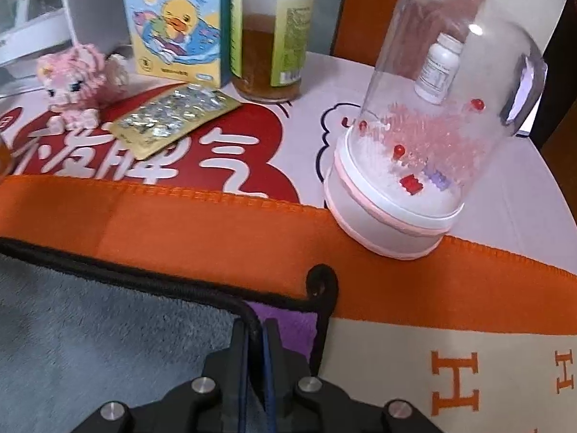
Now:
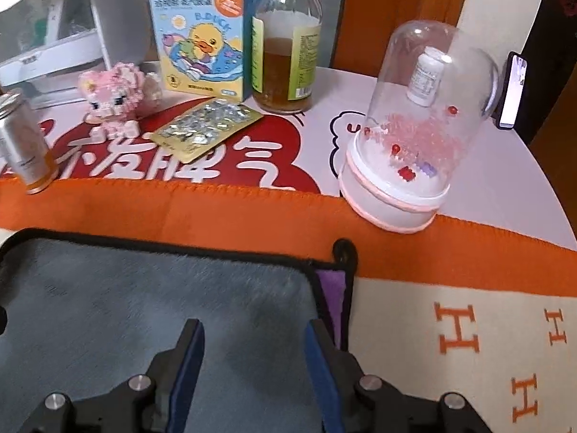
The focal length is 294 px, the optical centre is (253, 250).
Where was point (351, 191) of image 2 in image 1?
[338, 202]
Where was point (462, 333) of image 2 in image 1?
[460, 389]
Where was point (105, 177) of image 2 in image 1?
[55, 174]
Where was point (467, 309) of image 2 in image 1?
[471, 358]
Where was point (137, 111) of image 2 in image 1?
[98, 98]
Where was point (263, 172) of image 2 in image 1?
[231, 173]
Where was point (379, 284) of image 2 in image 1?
[363, 326]
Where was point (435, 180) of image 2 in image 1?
[447, 195]
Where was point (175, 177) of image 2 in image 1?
[126, 176]
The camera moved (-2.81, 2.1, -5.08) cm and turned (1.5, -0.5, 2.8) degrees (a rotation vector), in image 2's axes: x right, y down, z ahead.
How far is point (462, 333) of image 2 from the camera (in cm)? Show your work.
Same point in image 1: (460, 389)
Lens distortion: too large to triangulate
Depth ≈ 19.2 cm
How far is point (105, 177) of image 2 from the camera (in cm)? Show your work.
Same point in image 1: (55, 174)
Lens distortion: too large to triangulate
Depth ≈ 26.9 cm
